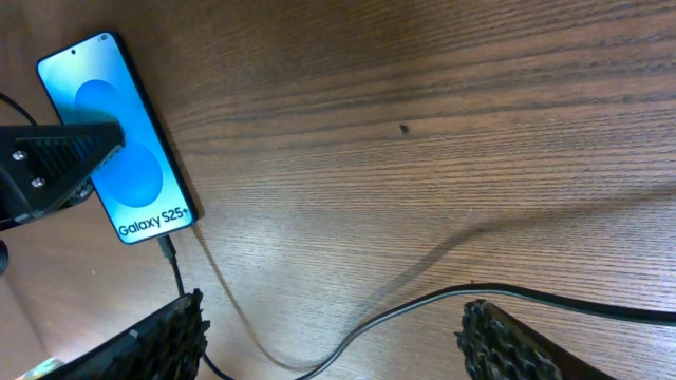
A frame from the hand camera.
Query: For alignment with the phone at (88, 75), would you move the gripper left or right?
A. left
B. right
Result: A
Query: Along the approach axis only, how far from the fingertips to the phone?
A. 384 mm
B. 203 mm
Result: B
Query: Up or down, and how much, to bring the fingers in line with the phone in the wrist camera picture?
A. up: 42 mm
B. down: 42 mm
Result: A
